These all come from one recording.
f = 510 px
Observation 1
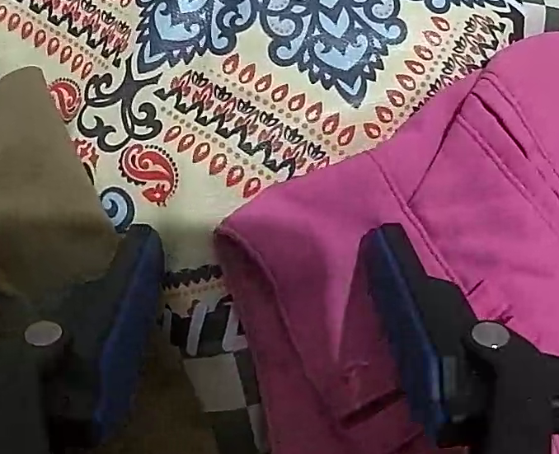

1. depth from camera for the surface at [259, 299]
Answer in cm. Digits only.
12.0
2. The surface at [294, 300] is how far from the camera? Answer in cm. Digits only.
11.6
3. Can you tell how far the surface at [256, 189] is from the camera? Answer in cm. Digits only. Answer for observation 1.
12.2
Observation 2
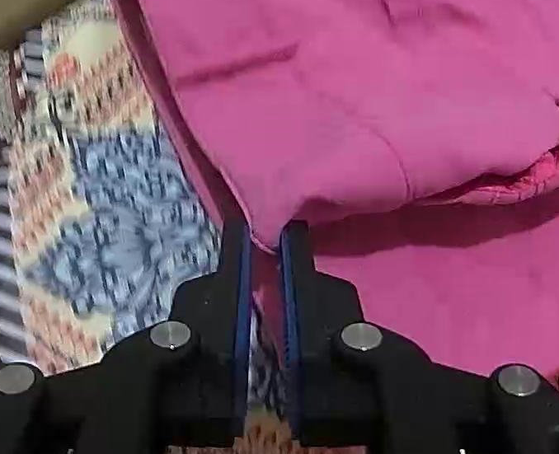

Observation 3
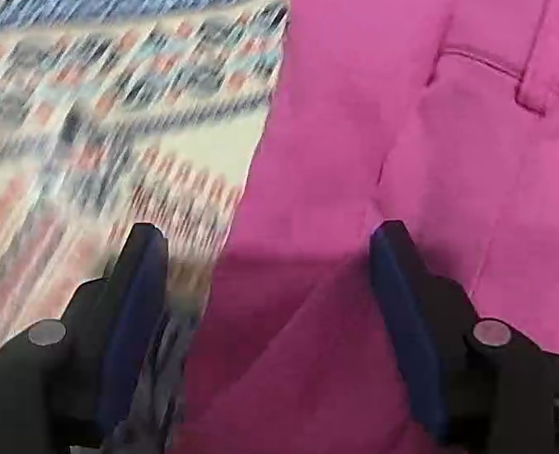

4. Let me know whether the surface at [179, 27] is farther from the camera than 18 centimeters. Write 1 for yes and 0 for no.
0
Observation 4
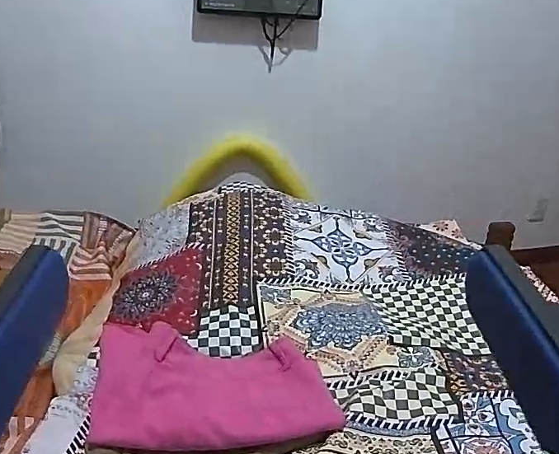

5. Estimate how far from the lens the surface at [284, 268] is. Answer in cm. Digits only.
84.9
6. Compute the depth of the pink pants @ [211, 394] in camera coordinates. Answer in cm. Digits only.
52.5
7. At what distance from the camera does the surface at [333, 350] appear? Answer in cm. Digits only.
66.5
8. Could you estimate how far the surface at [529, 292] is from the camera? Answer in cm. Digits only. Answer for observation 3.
11.3
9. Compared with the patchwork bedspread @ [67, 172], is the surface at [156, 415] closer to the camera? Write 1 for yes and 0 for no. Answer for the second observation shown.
1
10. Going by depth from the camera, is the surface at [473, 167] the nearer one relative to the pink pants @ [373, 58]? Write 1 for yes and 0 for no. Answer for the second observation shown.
1
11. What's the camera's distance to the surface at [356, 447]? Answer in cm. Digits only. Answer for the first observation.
10.6
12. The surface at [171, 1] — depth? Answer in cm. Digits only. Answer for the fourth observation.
148.5
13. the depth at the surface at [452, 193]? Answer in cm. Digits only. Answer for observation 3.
12.1
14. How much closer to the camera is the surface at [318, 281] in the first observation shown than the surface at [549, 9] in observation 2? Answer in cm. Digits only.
13.2
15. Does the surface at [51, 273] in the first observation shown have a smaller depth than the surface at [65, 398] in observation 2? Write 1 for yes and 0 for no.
0
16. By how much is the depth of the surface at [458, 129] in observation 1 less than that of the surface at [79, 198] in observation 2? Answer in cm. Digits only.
5.0
